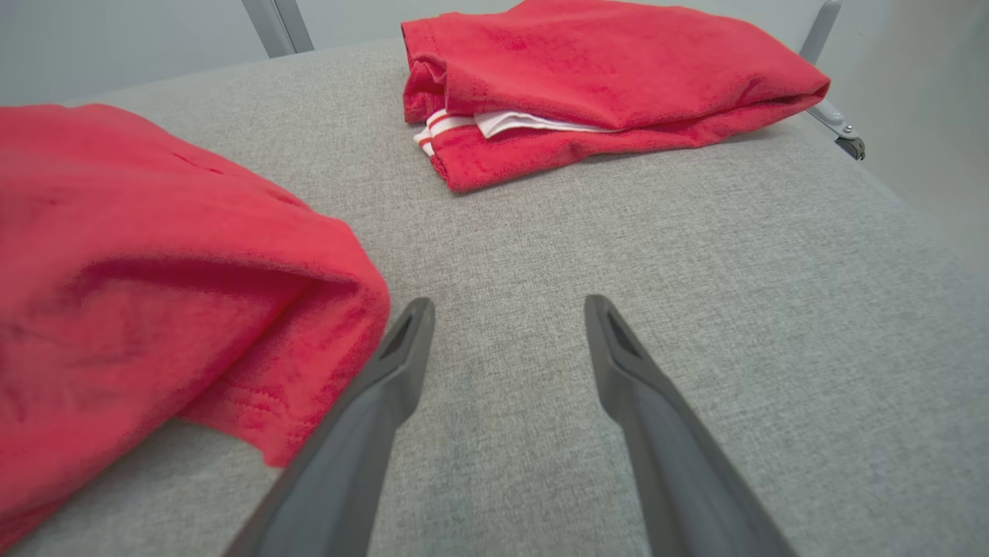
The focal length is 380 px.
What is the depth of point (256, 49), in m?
0.550
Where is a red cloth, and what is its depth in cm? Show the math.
Pixel: (678, 74)
Endpoints: (405, 112), (777, 41)
Size in pixels = √((777 - 405)² + (112 - 41)²) = 379 px
True size ≈ 20.4 cm
Distance from the camera = focal length × true size / size in pixels = 380 × 20.4 / 379 = 20.5 cm
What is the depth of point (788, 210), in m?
0.167
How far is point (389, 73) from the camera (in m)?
0.257
